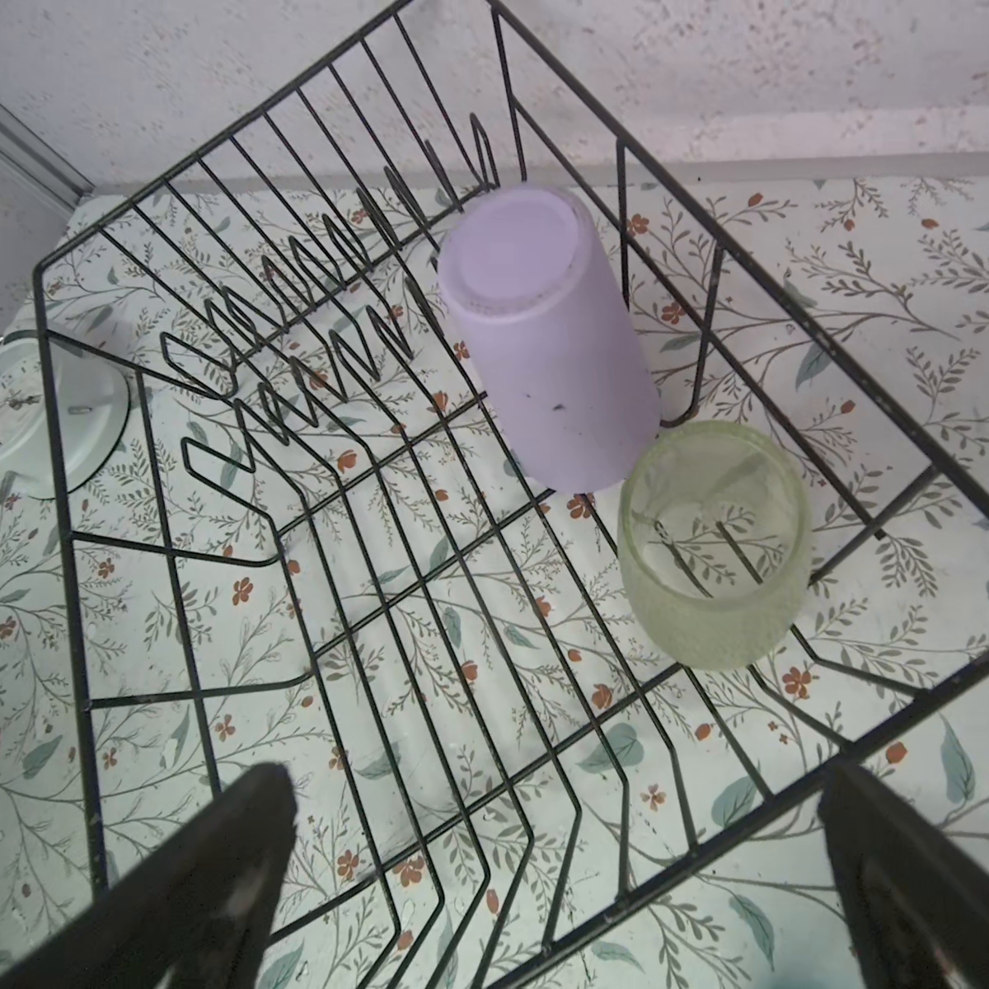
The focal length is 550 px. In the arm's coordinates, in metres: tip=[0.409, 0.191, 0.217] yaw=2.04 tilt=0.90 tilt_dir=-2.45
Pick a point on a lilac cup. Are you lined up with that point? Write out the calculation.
Lilac cup: at (530, 293)
Going straight down, the gripper lands at: (668, 755)
Error right in the picture ≈ -0.020 m
Error up in the picture ≈ 0.140 m
Picture right, in the arm's axes = (cos(yaw), sin(yaw)) = (cos(2.04), sin(2.04)) = (-0.452, 0.892)
Picture up, in the arm's axes = (-sin(yaw), cos(yaw)) = (-0.892, -0.452)
Move = error right * picture right + error up * picture up = -0.020 * (-0.452, 0.892) + 0.140 * (-0.892, -0.452) = (-0.116, -0.081) m
Goal = tip + move = (0.409, 0.191) + (-0.116, -0.081) = (0.293, 0.110) m
Distance to move = sqrt((-0.116)^2 + (-0.081)^2) = 0.141 m
Lined up (within 0.02 m)? 0.141 >= 0.02, so no
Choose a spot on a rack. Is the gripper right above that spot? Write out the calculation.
Rack: at (311, 471)
Going straight down, the gripper lands at: (668, 755)
Error right in the picture ≈ -0.233 m
Error up in the picture ≈ 0.171 m
Picture right, in the arm's axes = (cos(yaw), sin(yaw)) = (cos(2.04), sin(2.04)) = (-0.452, 0.892)
Picture up, in the arm's axes = (-sin(yaw), cos(yaw)) = (-0.892, -0.452)
Move = error right * picture right + error up * picture up = -0.233 * (-0.452, 0.892) + 0.171 * (-0.892, -0.452) = (-0.047, -0.285) m
Goal = tip + move = (0.409, 0.191) + (-0.047, -0.285) = (0.362, -0.094) m
Distance to move = sqrt((-0.047)^2 + (-0.285)^2) = 0.289 m
Lined up (within 0.02 m)? 0.289 >= 0.02, so no
